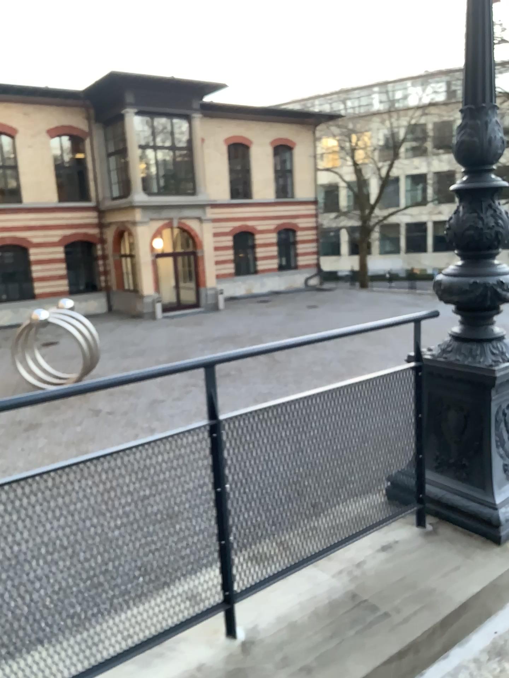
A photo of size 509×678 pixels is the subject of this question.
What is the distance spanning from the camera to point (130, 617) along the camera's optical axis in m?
1.81

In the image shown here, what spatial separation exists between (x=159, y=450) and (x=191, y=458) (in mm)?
132

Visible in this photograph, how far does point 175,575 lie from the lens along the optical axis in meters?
1.87

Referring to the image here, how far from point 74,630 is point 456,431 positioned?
181 cm

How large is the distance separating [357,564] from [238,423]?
0.92 meters

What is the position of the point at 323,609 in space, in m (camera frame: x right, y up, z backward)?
(0.26, -1.03, -2.12)

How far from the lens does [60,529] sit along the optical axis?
1.62 meters

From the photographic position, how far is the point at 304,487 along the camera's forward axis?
7.17 feet

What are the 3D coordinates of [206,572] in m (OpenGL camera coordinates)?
(-0.16, -0.82, -1.95)

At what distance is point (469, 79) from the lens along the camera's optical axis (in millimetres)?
2455

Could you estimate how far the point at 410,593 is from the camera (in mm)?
2191

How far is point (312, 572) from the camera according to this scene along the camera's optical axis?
2.33 metres

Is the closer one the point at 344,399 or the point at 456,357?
the point at 344,399

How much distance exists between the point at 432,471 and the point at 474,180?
1.36m

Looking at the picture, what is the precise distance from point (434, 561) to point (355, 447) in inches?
23.4

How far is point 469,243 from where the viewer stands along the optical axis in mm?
2555

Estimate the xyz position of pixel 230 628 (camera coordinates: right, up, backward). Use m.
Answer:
(-0.08, -1.02, -1.97)

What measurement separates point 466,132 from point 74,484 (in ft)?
6.96

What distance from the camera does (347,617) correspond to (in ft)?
6.80
